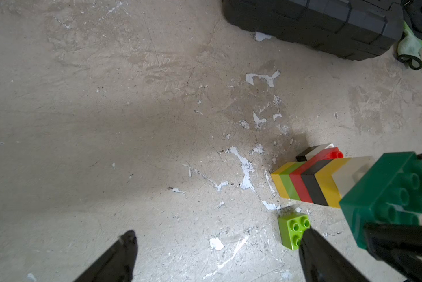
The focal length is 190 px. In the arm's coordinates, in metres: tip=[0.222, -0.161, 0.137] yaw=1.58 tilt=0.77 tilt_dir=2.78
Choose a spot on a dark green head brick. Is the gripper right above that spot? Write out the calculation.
Dark green head brick: pixel (383, 196)
Where the gripper would land: (184, 208)
Offset right in the picture ≈ 0.089 m
Offset up in the picture ≈ 0.018 m
Picture right, in the arm's axes = (cos(yaw), sin(yaw)) = (cos(1.58), sin(1.58)) = (-0.009, 1.000)
Picture up, in the arm's axes = (-sin(yaw), cos(yaw)) = (-1.000, -0.009)
Move = offset right · picture right + offset up · picture up = 0.089 · (-0.009, 1.000) + 0.018 · (-1.000, -0.009) = (-0.019, 0.089) m
New position = tip + move = (0.222, -0.161) + (-0.019, 0.089) = (0.203, -0.072) m
Length of the move = √((-0.019)² + 0.089²) = 0.091 m
Lined up (within 0.02 m)? 0.091 ≥ 0.02, so no
